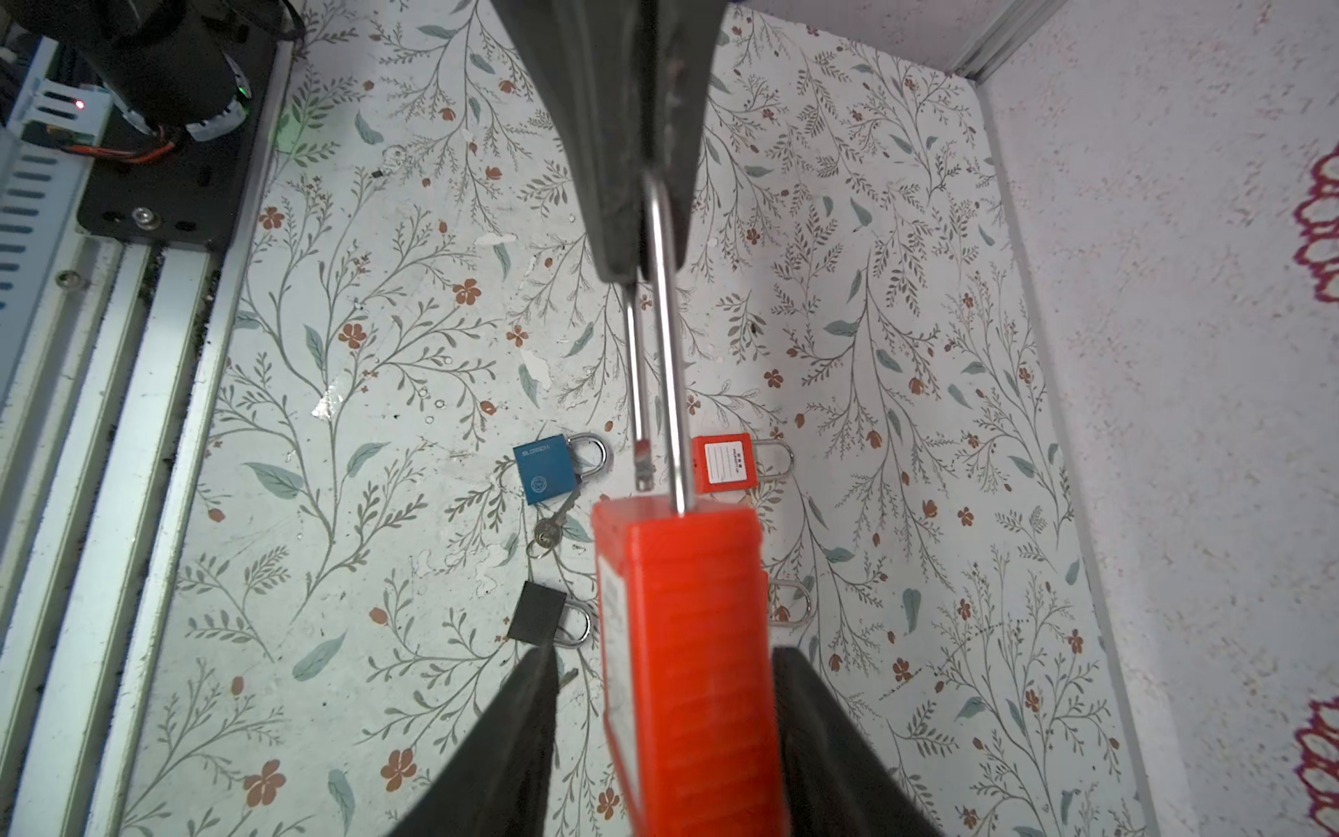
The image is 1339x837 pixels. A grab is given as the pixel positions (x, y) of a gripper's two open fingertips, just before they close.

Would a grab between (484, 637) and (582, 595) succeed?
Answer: Yes

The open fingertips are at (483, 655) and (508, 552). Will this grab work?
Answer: No

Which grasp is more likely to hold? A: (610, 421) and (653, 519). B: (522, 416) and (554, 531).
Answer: B

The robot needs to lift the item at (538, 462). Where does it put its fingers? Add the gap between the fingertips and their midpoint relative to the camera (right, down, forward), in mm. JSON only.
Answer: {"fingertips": [[552, 422], [577, 506]], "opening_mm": 58, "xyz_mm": [-70, 38, 327]}

